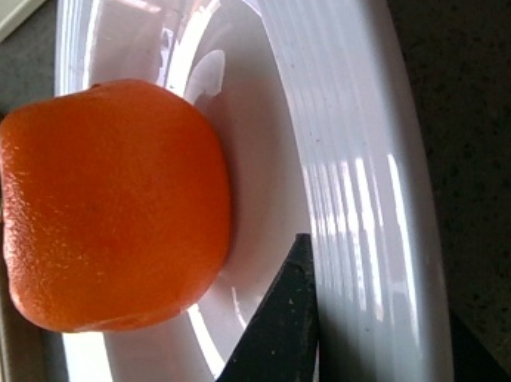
Prompt: Tell me the width of the orange @ (112, 168) in the real world. I need it in cm. Roughly is fine. Digits only.
Response: 6

Prompt: distance camera the plate @ (244, 25)
I need it in cm. Roughly is fine. Digits only.
Response: 16

Prompt: Find the distance between the orange @ (112, 168) and the camera. I need it in cm. Roughly is fine. Digits only.
Response: 14

